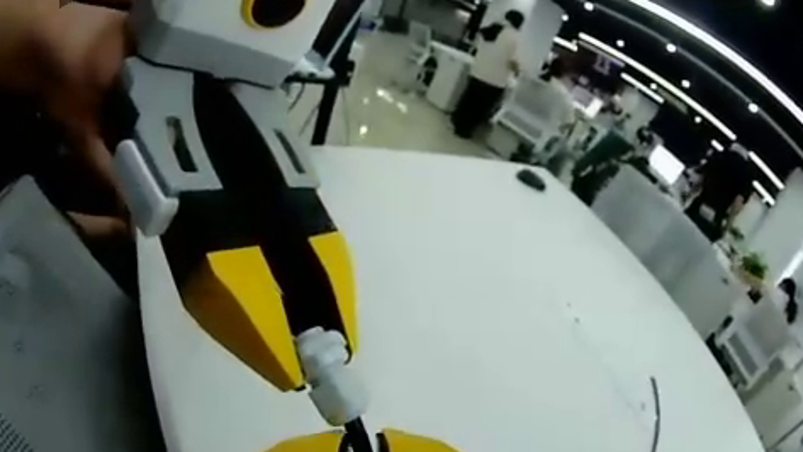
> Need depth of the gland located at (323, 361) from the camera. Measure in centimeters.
about 10.8cm
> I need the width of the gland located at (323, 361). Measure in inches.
about 0.6in
